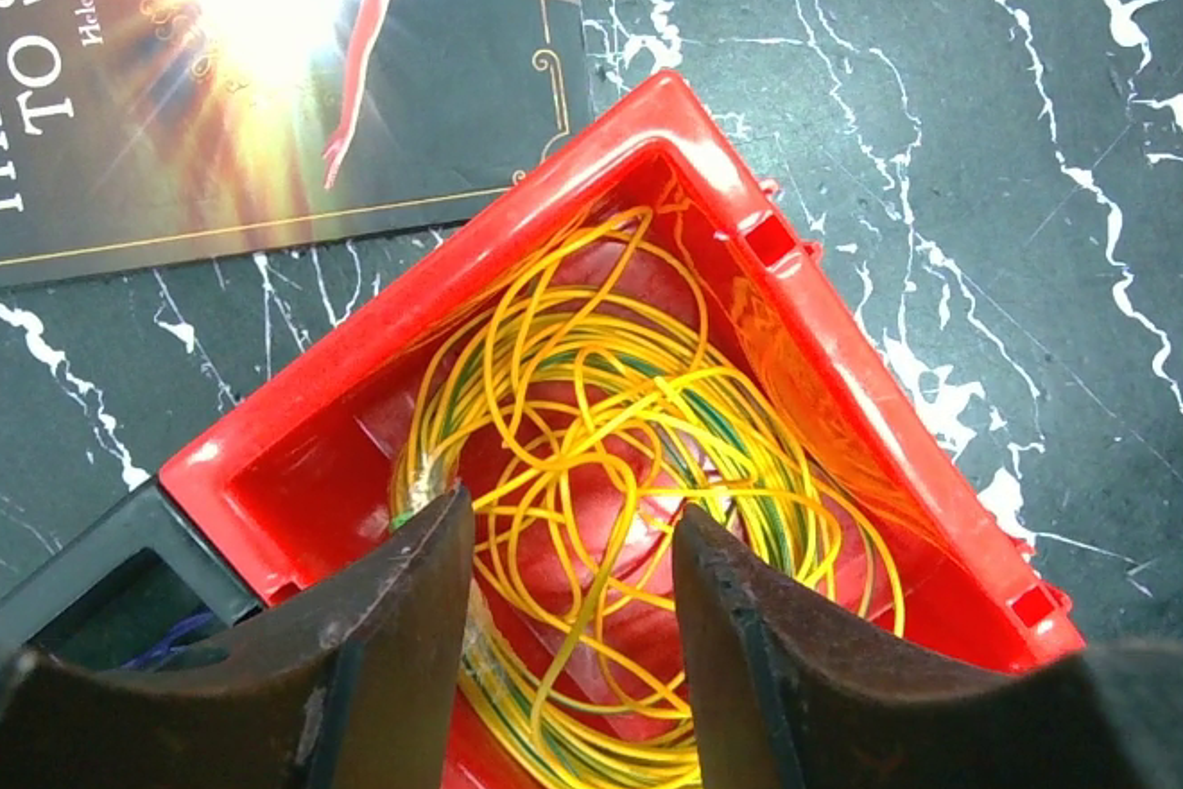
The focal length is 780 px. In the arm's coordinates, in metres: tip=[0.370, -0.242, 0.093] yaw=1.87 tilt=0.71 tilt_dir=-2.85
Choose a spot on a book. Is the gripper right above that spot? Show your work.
Book: pixel (94, 128)
Where the gripper would land: (568, 451)
Error right in the image ≈ -0.123 m
Error up in the image ≈ 0.082 m
Image right, in the arm's axes = (cos(yaw), sin(yaw)) = (cos(1.87), sin(1.87)) = (-0.295, 0.956)
Image up, in the arm's axes = (-sin(yaw), cos(yaw)) = (-0.956, -0.295)
Move = error right × image right + error up × image up = -0.123 × (-0.295, 0.956) + 0.082 × (-0.956, -0.295) = (-0.042, -0.142) m
Target = tip + move = (0.370, -0.242) + (-0.042, -0.142) = (0.328, -0.384) m
Distance to move = √((-0.042)² + (-0.142)²) = 0.148 m
Lined up (within 0.02 m)? 0.148 ≥ 0.02, so no
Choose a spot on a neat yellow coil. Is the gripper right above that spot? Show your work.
Neat yellow coil: pixel (664, 400)
Where the gripper would land: (568, 451)
Error right in the image ≈ 0.025 m
Error up in the image ≈ 0.012 m
Image right, in the arm's axes = (cos(yaw), sin(yaw)) = (cos(1.87), sin(1.87)) = (-0.295, 0.956)
Image up, in the arm's axes = (-sin(yaw), cos(yaw)) = (-0.956, -0.295)
Move = error right × image right + error up × image up = 0.025 × (-0.295, 0.956) + 0.012 × (-0.956, -0.295) = (-0.019, 0.020) m
Target = tip + move = (0.370, -0.242) + (-0.019, 0.020) = (0.351, -0.222) m
Distance to move = √((-0.019)² + 0.020²) = 0.028 m
Lined up (within 0.02 m)? 0.028 ≥ 0.02, so no
